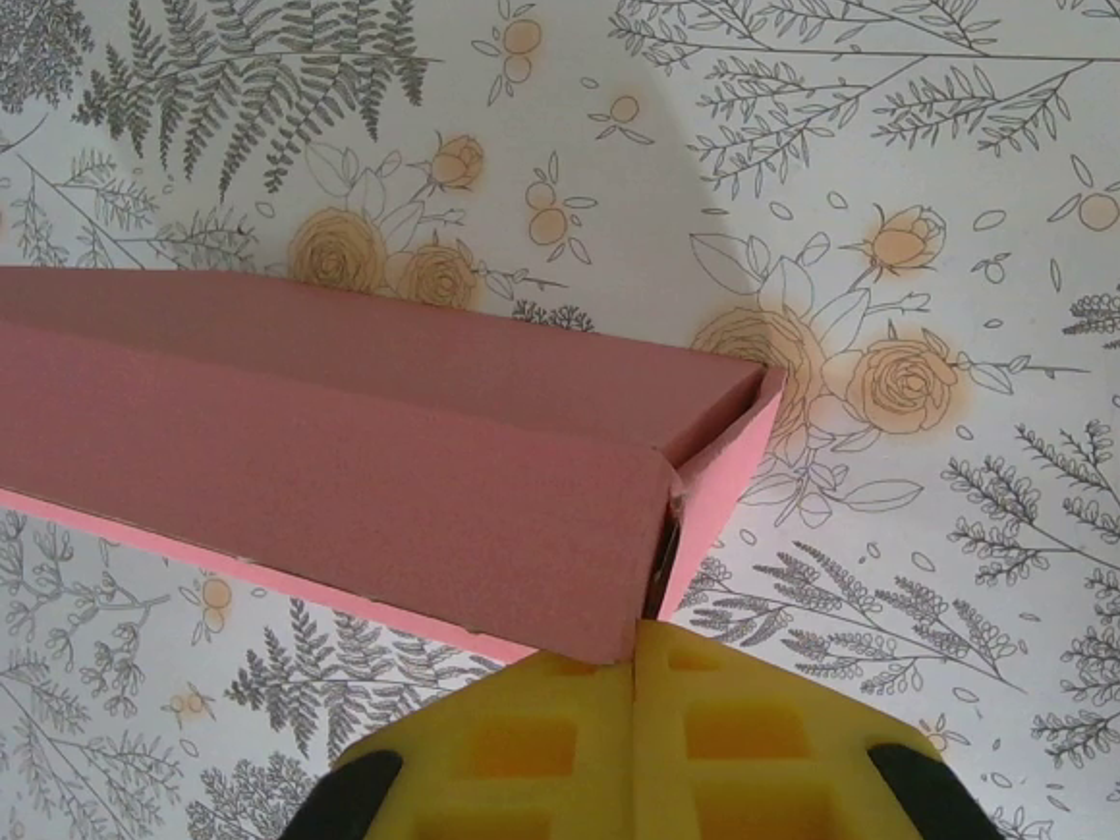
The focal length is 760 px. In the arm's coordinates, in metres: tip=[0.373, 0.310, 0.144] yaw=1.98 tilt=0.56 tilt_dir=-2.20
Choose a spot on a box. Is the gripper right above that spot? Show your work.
Box: at (348, 476)
Where the gripper would land: (765, 513)
Offset right in the image ≈ -0.034 m
Offset up in the image ≈ 0.024 m
Image right, in the arm's axes = (cos(yaw), sin(yaw)) = (cos(1.98), sin(1.98)) = (-0.398, 0.917)
Image up, in the arm's axes = (-sin(yaw), cos(yaw)) = (-0.917, -0.398)
Move = offset right * image right + offset up * image up = -0.034 * (-0.398, 0.917) + 0.024 * (-0.917, -0.398) = (-0.008, -0.041) m
New position = tip + move = (0.373, 0.310) + (-0.008, -0.041) = (0.365, 0.269) m
Distance to move = sqrt((-0.008)^2 + (-0.041)^2) = 0.042 m
Lined up (within 0.02 m)? 0.042 >= 0.02, so no
